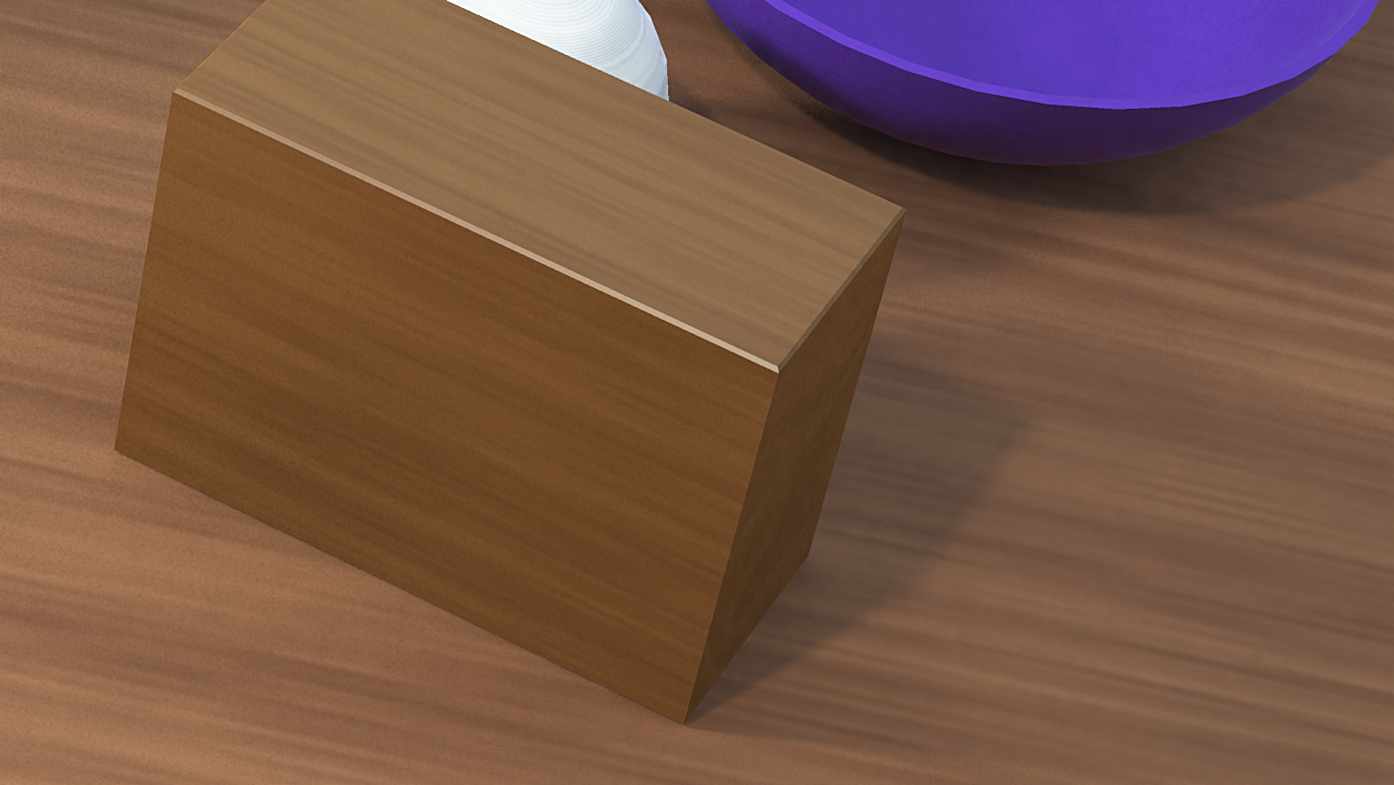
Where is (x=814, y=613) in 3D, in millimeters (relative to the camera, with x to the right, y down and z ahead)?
(22, 40, 949)

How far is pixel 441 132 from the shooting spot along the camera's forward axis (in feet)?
2.939

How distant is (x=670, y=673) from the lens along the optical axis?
91.5 centimetres

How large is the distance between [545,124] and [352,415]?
0.062 meters

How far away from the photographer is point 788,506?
3.026 ft

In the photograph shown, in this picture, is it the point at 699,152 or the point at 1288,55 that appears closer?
the point at 699,152

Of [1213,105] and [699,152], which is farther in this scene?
[1213,105]

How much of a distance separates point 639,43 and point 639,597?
0.129 meters

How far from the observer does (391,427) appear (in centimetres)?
91.2

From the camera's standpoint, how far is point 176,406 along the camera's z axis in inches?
36.69

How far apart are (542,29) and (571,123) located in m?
0.074

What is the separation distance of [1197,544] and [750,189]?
0.445ft

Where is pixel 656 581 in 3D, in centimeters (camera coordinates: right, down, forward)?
(-0.7, 3.3, 90.4)

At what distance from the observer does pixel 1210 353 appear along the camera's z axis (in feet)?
3.374

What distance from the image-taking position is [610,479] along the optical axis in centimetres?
89.6

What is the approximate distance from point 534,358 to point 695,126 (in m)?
0.054

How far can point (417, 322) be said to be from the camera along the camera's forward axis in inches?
35.25

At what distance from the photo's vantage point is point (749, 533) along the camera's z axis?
90.1 centimetres

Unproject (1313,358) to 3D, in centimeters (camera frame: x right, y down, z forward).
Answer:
(12.2, -0.7, 103.4)

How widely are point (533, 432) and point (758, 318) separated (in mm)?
49
